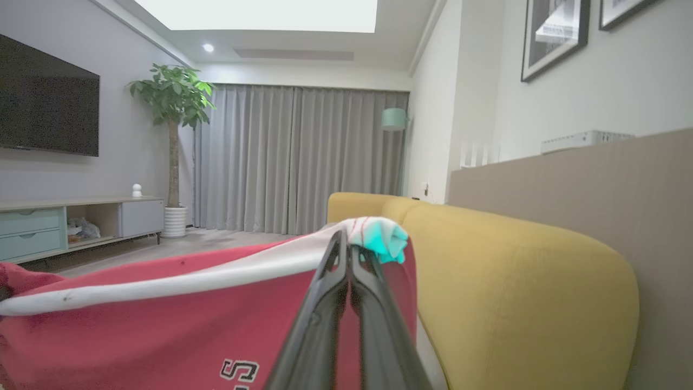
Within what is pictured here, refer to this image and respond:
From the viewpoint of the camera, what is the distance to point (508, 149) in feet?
4.99

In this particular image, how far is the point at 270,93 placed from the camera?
363.6 centimetres

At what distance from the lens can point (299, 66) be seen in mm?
3543

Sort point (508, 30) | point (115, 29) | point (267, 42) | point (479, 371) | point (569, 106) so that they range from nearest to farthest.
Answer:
point (479, 371) → point (569, 106) → point (508, 30) → point (115, 29) → point (267, 42)

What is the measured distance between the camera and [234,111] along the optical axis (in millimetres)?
3672

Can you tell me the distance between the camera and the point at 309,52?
3264mm

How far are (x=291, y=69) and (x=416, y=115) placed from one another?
1.81 metres

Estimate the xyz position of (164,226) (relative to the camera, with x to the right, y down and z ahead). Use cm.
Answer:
(-207.0, 11.1, 300.9)

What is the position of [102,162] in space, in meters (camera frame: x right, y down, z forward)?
(-2.274, -0.504, 2.409)

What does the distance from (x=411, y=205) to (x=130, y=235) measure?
2.48m

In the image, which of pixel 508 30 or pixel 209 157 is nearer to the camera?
pixel 508 30

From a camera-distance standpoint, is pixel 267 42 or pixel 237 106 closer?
pixel 267 42

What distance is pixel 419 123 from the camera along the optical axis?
2.72 m

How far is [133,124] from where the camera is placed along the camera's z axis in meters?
2.72

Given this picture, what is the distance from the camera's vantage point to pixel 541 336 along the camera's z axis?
0.48m

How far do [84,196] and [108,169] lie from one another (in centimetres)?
34.9

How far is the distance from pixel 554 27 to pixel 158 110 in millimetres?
3512

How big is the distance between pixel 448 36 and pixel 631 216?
191.9 centimetres

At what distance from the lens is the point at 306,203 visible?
376.0 centimetres

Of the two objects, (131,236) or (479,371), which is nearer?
(479,371)

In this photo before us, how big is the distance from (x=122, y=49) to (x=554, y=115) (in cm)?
362.7

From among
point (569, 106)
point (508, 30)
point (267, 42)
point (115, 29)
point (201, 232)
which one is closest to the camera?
point (569, 106)

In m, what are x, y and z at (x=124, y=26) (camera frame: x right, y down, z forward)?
(-2.205, -1.884, 2.518)
